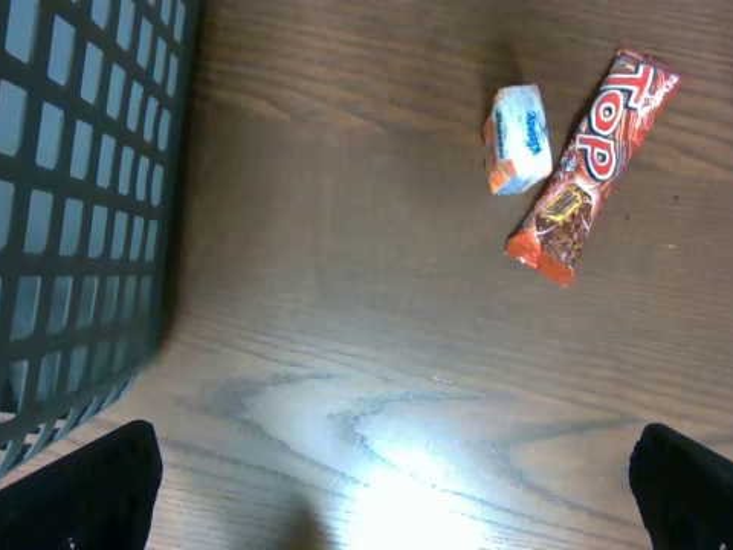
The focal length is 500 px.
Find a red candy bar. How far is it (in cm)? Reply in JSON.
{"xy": [640, 83], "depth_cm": 33.9}
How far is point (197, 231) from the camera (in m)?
0.370
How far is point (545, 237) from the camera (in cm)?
33.9
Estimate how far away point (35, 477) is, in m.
0.073
